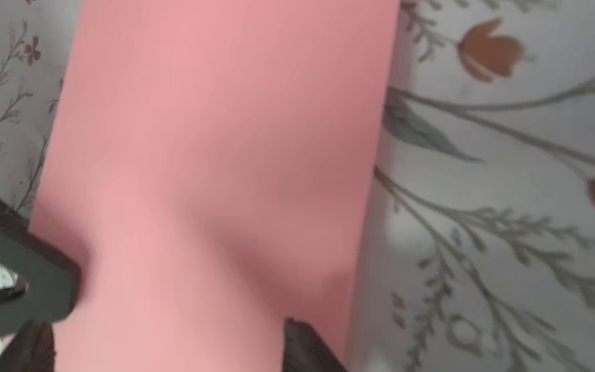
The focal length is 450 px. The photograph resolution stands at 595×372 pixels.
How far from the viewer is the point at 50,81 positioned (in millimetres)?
163

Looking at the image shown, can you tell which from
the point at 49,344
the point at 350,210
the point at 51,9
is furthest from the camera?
the point at 51,9

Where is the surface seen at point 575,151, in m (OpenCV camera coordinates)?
(0.049, -0.008, 0.100)

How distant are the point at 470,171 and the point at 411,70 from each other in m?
0.023

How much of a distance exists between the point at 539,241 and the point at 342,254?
37mm

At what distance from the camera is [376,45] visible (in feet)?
0.364

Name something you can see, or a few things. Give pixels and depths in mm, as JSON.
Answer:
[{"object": "paper", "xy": [239, 50], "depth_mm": 124}]

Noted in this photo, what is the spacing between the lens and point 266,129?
0.122m

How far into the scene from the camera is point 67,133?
0.148m

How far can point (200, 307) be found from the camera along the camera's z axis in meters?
0.127

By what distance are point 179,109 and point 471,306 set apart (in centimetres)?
8.2

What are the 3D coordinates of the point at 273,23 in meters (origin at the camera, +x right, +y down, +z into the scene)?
(-0.006, -0.041, 0.120)

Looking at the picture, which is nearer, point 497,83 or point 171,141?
point 497,83

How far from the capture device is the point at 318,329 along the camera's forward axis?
0.120 m

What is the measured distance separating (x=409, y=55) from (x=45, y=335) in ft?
0.316

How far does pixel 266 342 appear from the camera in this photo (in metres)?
0.119

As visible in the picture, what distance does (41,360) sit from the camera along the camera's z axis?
86 millimetres

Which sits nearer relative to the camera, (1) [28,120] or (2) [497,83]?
(2) [497,83]
